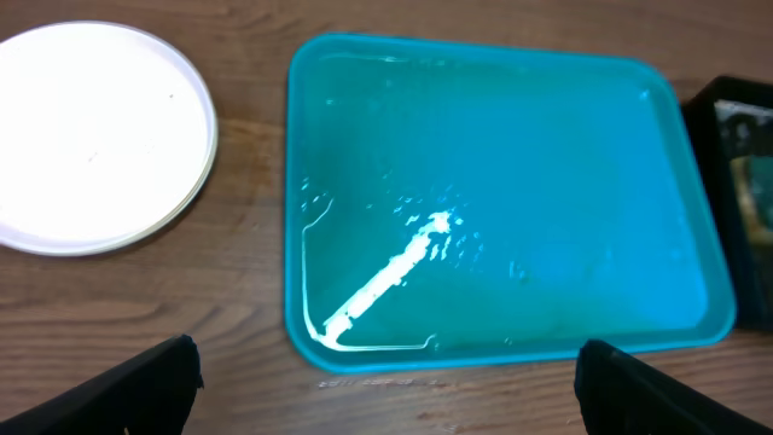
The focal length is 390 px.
**Tell me the sideways distance I'd have to cover to line up with the blue tray @ (500, 236). In m, please. A rough figure will do.**
right: 0.10

**How much more must the gripper move forward for its fingers to be level with the blue tray @ (500, 236), in m? A rough figure will do. Leave out the unit.**
0.24

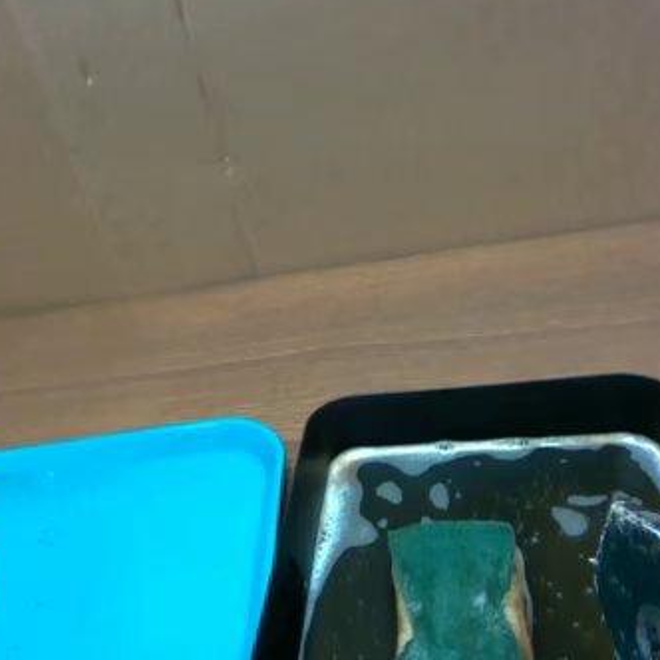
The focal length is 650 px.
**Tell me the sideways distance I'd have to cover to line up with the sponge @ (462, 593). In m, please. A rough figure will do.**
right: 0.07

**How much more must the gripper move forward for its fingers to be level with the sponge @ (462, 593), in m? A rough figure will do. Leave out the unit.**
0.11

